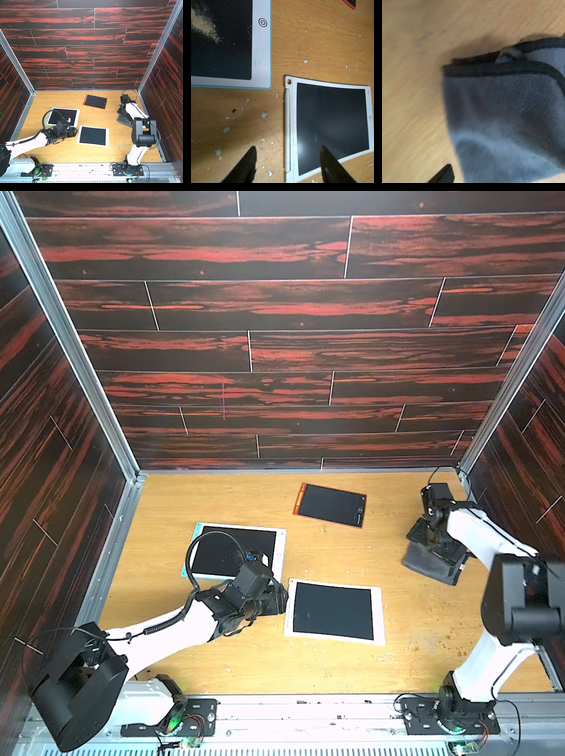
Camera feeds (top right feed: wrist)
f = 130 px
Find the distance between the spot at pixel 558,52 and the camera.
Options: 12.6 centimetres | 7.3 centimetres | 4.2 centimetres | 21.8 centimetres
12.6 centimetres
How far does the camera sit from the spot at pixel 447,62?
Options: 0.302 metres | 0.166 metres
0.166 metres
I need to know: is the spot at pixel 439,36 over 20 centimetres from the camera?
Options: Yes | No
No
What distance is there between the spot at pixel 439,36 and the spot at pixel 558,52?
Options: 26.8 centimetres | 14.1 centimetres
14.1 centimetres
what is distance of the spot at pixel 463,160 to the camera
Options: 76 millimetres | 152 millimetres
152 millimetres
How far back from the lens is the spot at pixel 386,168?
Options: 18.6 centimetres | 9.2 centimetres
18.6 centimetres
